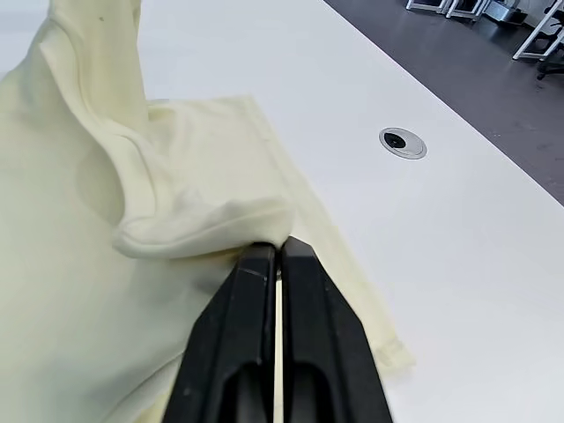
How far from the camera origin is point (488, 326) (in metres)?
0.199

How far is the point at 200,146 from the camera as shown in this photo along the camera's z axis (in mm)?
247

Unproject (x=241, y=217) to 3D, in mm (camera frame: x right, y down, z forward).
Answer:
(-14, -3, 88)

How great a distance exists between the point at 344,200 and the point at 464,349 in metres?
0.145

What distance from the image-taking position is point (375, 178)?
278 mm

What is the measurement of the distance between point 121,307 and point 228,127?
0.194 meters

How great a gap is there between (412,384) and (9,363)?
219mm

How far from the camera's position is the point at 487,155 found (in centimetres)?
34.0

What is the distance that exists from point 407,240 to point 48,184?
282mm

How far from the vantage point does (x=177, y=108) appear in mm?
269

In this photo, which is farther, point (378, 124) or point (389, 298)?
point (378, 124)

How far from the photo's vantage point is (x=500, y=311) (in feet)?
0.684

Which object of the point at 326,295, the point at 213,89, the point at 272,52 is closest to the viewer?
the point at 326,295

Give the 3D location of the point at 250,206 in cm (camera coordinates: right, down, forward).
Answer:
(-1.0, -0.6, 8.9)

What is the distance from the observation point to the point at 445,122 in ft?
1.224

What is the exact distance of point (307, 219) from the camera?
23.0cm

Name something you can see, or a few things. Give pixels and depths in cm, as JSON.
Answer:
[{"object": "T-shirt", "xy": [106, 264], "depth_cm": 16.1}]

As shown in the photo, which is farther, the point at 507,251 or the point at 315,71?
the point at 315,71
